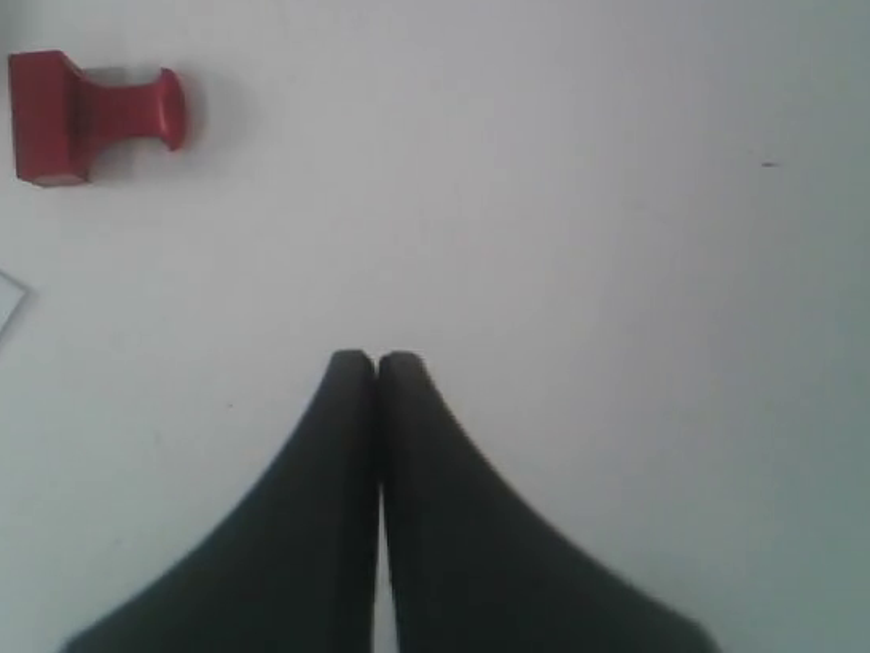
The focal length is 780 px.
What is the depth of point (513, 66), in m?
0.286
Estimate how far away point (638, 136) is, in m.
0.280
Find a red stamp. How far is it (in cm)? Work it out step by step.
Pixel: (88, 118)
Edge pixels: (11, 120), (187, 110)
Size in the image = √((187 − 11)² + (120 − 110)²) = 176 px
Actual size ≈ 5.8 cm
Depth = focal length × actual size / size in the image = 780 × 5.8 / 176 = 25.7 cm
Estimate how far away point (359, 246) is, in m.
0.281
